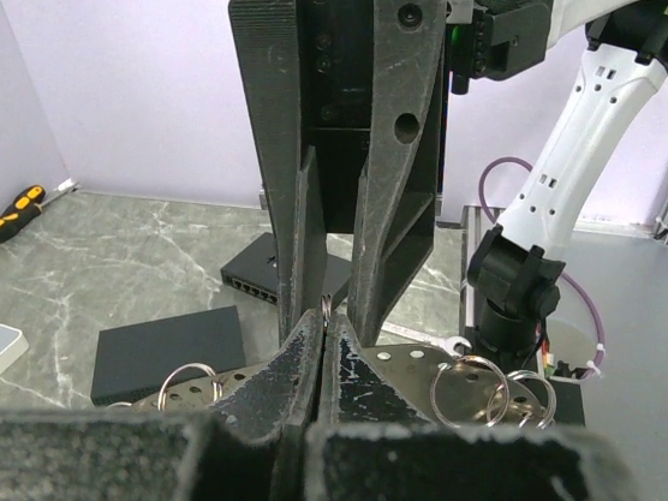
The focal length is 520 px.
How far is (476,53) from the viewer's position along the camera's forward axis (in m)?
0.267

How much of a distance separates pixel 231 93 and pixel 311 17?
0.666m

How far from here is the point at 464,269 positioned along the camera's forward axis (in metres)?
0.716

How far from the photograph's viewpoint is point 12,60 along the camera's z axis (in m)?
0.816

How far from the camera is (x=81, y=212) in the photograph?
0.855 m

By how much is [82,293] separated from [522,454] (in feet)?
2.453

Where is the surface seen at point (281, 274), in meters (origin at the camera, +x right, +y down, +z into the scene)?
(-0.016, 0.008, 0.166)

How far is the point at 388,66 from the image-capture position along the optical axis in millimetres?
161

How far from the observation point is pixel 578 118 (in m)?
0.459

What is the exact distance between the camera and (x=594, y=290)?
669 millimetres

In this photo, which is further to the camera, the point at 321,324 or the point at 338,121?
the point at 338,121

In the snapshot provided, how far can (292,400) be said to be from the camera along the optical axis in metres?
0.084

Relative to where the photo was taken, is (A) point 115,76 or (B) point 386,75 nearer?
(B) point 386,75

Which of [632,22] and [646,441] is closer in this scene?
[632,22]

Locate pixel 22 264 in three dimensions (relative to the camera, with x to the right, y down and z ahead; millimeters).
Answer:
(-443, 21, 747)

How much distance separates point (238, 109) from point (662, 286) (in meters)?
0.658

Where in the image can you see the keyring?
[323, 306]

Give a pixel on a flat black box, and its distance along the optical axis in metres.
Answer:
(167, 352), 0.574 metres

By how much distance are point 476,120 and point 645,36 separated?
1.090ft
